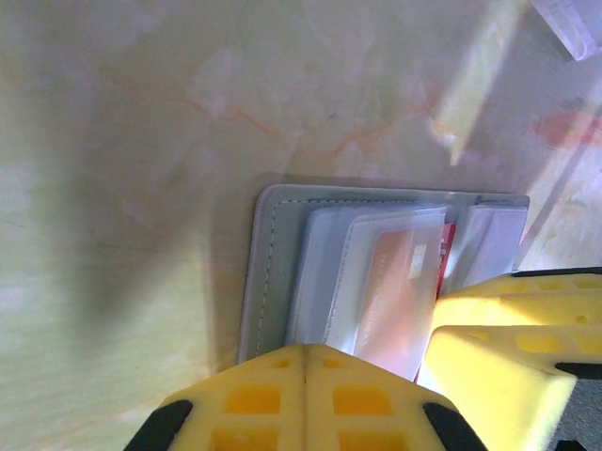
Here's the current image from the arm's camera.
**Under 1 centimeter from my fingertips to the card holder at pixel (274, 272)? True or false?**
false

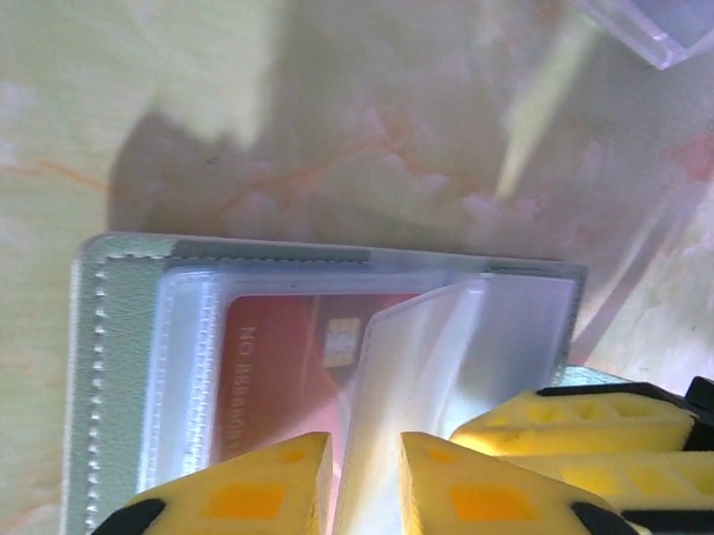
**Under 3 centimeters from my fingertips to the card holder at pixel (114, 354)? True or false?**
false

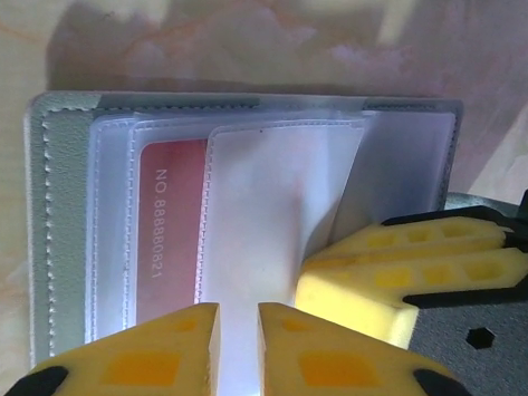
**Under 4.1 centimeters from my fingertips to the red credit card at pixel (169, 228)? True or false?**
true

